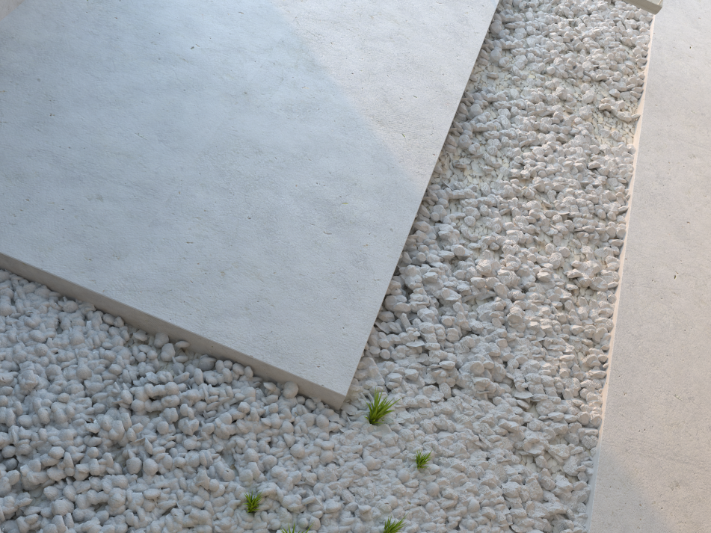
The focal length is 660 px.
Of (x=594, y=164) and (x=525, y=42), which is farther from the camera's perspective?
(x=525, y=42)

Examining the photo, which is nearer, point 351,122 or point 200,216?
point 200,216

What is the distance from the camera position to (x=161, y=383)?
192cm

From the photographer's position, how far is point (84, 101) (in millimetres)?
2348

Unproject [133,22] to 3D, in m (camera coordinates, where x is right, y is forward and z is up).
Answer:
(-0.85, 2.64, 0.93)

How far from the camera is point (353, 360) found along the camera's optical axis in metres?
1.99

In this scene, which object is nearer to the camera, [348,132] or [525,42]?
[348,132]

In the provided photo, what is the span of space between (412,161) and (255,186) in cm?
63

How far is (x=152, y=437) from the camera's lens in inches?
70.0

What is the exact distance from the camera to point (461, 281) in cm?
238

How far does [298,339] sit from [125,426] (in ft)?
1.80

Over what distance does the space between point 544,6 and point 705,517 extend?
2.68 meters

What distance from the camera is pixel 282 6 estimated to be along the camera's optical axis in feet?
9.58

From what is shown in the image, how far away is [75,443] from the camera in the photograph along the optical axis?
1.72 meters

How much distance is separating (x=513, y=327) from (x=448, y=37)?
146 cm

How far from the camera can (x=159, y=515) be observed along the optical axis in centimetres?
169

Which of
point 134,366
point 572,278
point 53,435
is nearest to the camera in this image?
point 53,435

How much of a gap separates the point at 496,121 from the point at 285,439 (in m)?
1.77

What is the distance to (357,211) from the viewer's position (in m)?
2.34

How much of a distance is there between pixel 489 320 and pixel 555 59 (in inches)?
65.0

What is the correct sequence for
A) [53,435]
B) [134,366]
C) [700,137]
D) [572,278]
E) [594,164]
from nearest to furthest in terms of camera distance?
1. [53,435]
2. [134,366]
3. [572,278]
4. [594,164]
5. [700,137]

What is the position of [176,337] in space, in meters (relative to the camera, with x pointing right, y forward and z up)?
(-0.54, 1.97, -0.21)

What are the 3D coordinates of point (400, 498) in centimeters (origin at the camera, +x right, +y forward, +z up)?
(13, 185, -67)
